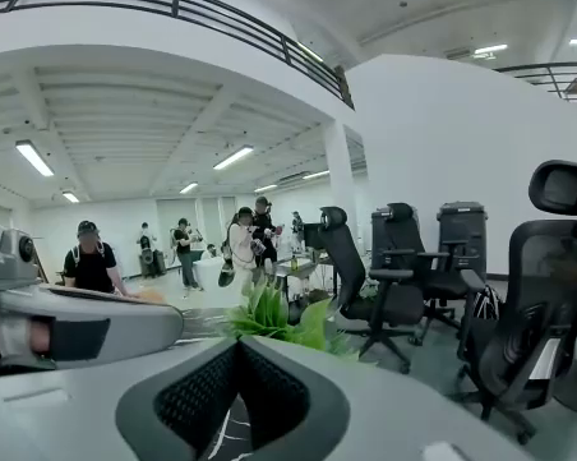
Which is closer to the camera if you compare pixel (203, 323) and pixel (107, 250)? Pixel (203, 323)
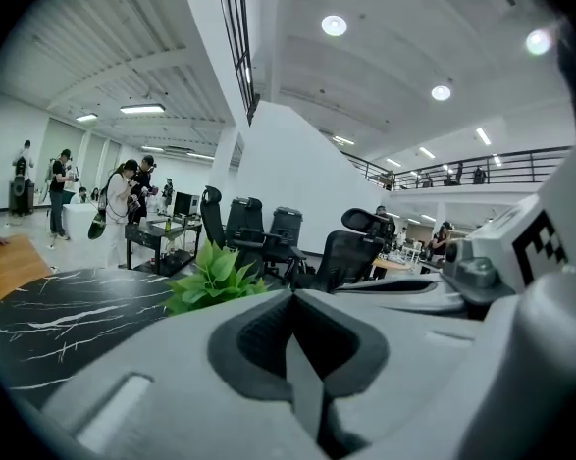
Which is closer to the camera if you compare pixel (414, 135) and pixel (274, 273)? Pixel (274, 273)
